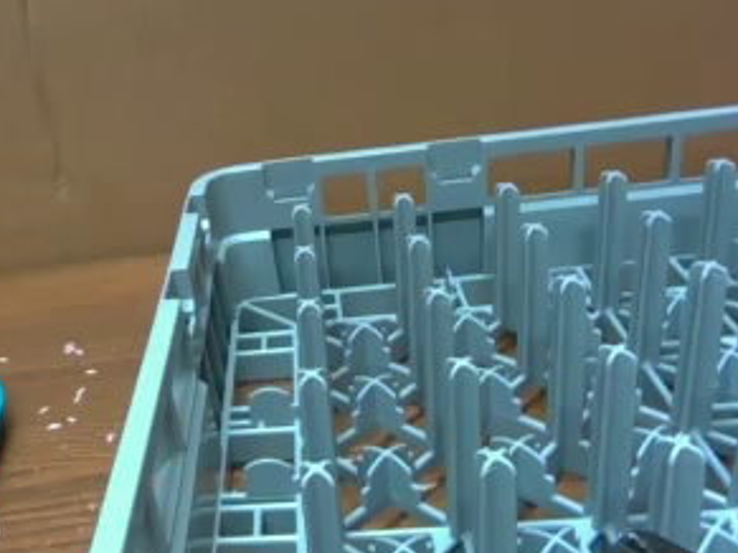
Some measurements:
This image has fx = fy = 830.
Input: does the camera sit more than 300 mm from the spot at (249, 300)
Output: Yes.
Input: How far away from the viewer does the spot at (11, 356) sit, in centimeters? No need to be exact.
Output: 50 cm.
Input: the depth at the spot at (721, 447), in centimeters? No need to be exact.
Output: 38 cm.
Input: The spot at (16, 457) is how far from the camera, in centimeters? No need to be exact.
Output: 40 cm.
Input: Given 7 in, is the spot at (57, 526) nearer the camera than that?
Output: No.
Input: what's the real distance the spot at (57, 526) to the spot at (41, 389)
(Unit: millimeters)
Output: 125 mm.
